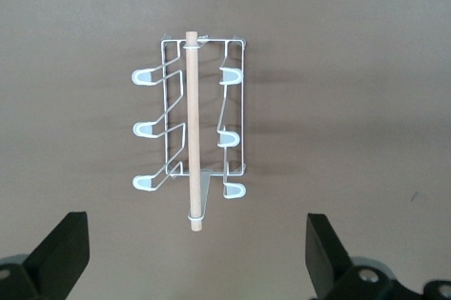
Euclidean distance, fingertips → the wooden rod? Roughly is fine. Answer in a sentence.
Right now, the wooden rod is 294 mm from the gripper tips.

